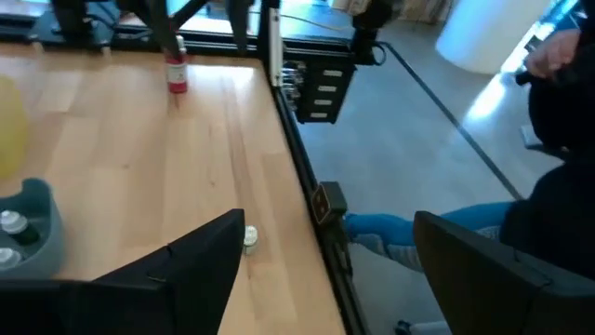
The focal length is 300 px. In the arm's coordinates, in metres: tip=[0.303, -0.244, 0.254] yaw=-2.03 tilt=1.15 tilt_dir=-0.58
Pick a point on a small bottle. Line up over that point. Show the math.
Small bottle: pixel (15, 224)
Where the gripper would land: below the image
Offset right in the image ~ -0.248 m
Offset up in the image ~ 0.108 m
Image right, in the arm's axes = (cos(yaw), sin(yaw)) = (cos(-2.03), sin(-2.03)) = (-0.443, -0.896)
Image up, in the arm's axes = (-sin(yaw), cos(yaw)) = (0.896, -0.443)
Move = offset right * image right + offset up * image up = -0.248 * (-0.443, -0.896) + 0.108 * (0.896, -0.443) = (0.207, 0.174) m
Target = tip + move = (0.303, -0.244) + (0.207, 0.174) = (0.510, -0.070) m
Distance to move = sqrt(0.207**2 + 0.174**2) = 0.270 m
Lined up already (within 0.02 m)? 0.270 >= 0.02, so no
